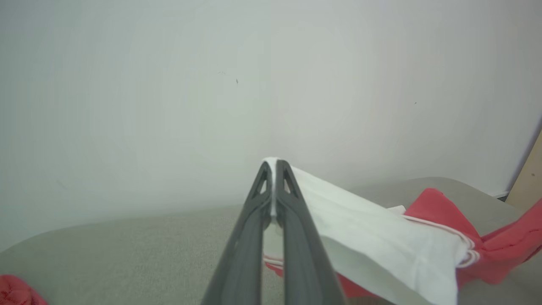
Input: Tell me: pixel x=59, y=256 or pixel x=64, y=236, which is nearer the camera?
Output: Pixel x=59, y=256
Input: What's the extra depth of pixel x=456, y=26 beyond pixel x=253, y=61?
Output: 12.6 cm
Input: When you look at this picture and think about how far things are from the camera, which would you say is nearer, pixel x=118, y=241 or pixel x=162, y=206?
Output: Pixel x=118, y=241
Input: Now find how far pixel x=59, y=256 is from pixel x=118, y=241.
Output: 8.5 cm
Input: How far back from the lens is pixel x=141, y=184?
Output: 49.0 cm
